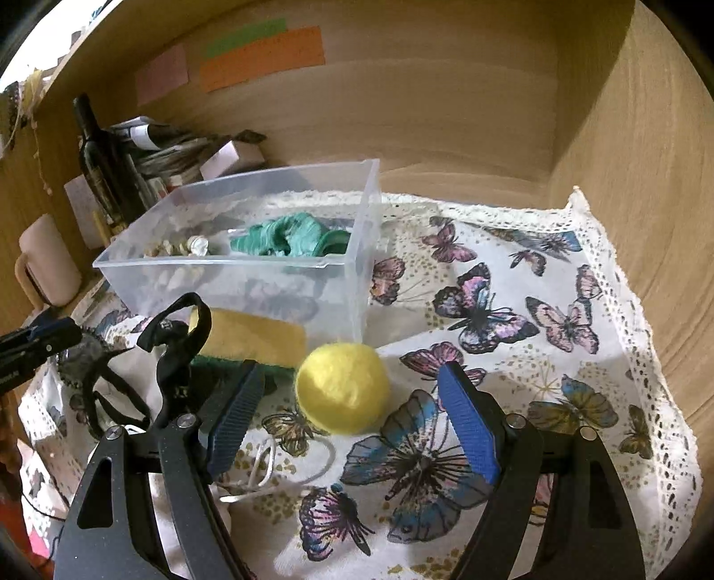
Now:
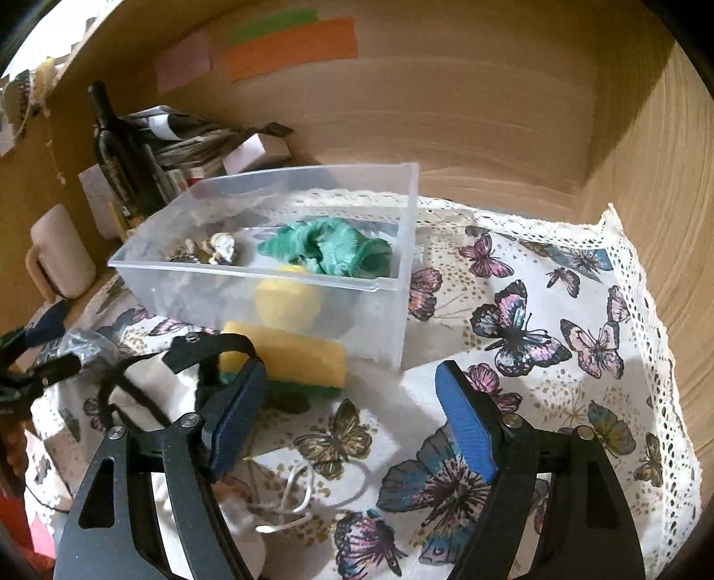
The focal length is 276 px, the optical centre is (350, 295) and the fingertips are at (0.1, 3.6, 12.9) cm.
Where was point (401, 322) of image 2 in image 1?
[358, 301]
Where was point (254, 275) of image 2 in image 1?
[224, 262]
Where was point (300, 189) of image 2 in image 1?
[273, 193]
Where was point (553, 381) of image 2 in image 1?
[519, 355]
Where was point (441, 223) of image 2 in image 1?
[406, 216]
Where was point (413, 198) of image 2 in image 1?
[373, 190]
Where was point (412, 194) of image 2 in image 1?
[372, 186]
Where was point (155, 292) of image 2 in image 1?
[137, 293]
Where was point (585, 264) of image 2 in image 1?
[553, 247]
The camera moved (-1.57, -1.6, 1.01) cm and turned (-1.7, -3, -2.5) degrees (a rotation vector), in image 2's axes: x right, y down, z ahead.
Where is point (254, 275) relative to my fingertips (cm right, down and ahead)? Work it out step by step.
Match in image 1: (224, 262)
Lens distortion: too large to triangulate
Depth ≈ 13.6 cm
Right of the camera ≈ -5.0 cm
Down from the camera ≈ -1.0 cm
From the fingertips = (right, down, depth) − fingertips = (-5.0, -1.0, 13.6) − (0.1, 3.6, 12.9) = (-5.1, -4.6, 0.7) cm
Is that point where the fingertips would close? no
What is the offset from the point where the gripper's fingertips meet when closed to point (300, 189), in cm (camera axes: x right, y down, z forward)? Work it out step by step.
Match in image 1: (273, 193)
Lens distortion: too large to triangulate
Depth ≈ 27.2 cm
Right of the camera ≈ -5.3 cm
Down from the camera ≈ -11.2 cm
From the fingertips = (right, down, depth) − fingertips = (-5.3, -11.2, 27.2) − (0.1, 3.6, 12.9) = (-5.4, -14.8, 14.3) cm
Is that point where the fingertips would close? no
